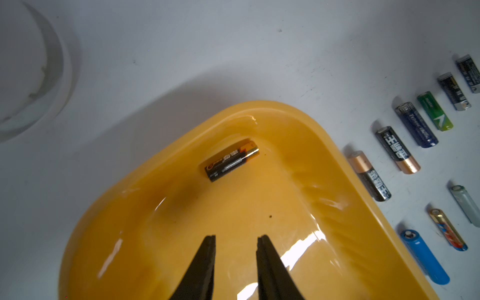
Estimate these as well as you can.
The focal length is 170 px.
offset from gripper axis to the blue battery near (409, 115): right 17.5 centimeters; up 3.8 centimeters
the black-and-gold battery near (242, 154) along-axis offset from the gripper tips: 6.5 centimeters
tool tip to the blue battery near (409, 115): 20.7 centimeters
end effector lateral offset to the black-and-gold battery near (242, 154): right 0.4 centimeters
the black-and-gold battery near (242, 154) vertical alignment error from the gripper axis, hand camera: up 1.7 centimeters
